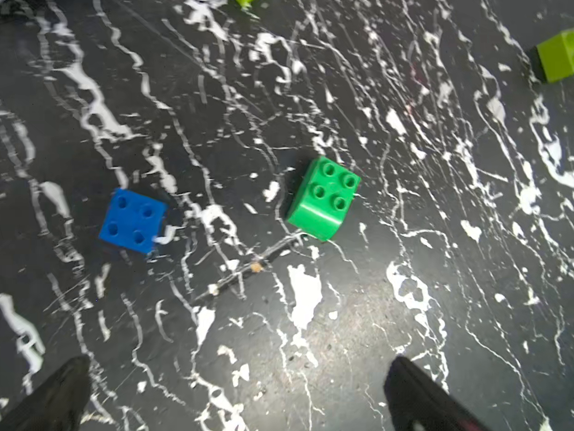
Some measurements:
Question: If you stood facing the lens, would the blue brick @ (134,221) be on your right compared to the dark green brick @ (323,197)?
[A] no
[B] yes
Answer: B

Question: If I crop a thin strip at a time from the left side, which of the dark green brick @ (323,197) or the blue brick @ (134,221) stays in the picture longer?
[A] the dark green brick
[B] the blue brick
Answer: A

